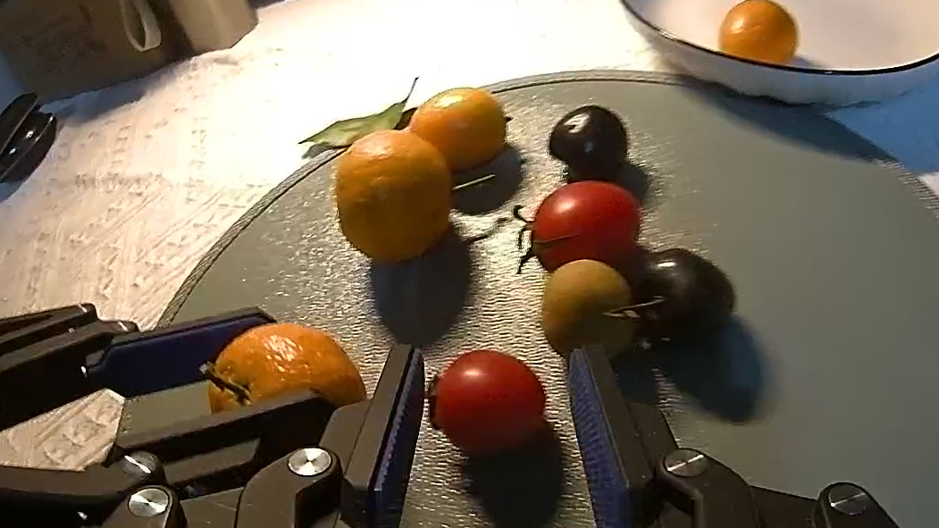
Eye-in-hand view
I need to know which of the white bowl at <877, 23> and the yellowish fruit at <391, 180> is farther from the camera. the white bowl
